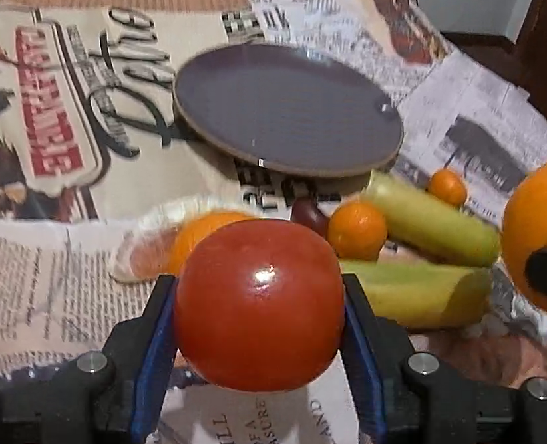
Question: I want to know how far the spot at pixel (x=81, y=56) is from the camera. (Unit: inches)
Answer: 14.6 inches

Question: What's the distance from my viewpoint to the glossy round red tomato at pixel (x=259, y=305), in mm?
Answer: 94 millimetres

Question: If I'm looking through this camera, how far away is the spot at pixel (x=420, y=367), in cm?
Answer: 8.1 centimetres

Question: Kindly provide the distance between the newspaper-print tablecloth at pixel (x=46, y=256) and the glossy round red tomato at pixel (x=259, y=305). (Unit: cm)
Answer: 18.6 centimetres

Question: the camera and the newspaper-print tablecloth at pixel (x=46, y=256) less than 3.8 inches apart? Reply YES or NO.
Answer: NO

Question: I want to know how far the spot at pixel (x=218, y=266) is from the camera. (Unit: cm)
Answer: 10.0 centimetres

